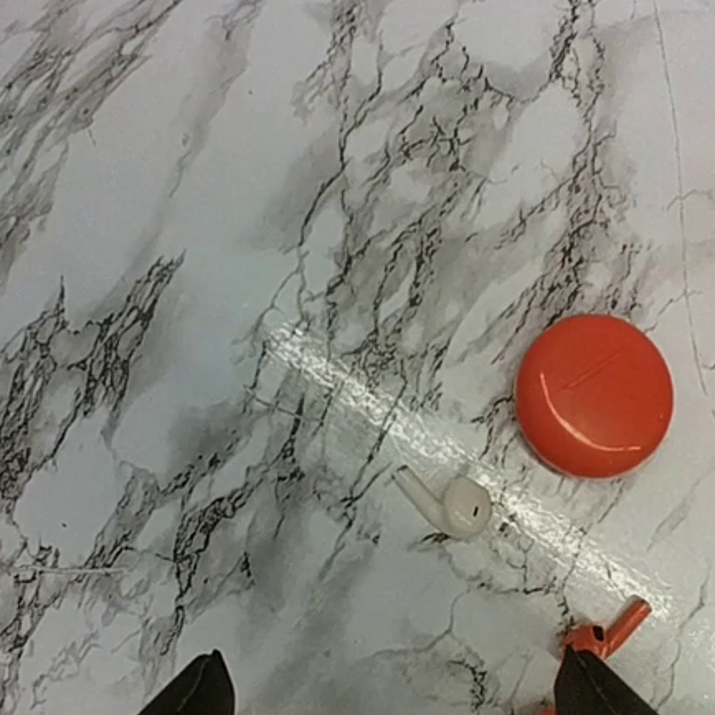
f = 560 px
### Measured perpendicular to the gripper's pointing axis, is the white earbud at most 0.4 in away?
no

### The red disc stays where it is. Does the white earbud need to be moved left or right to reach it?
right

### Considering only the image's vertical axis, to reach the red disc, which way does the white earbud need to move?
up

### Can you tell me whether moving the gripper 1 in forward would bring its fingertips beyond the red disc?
no

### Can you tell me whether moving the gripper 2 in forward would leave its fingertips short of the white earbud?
yes

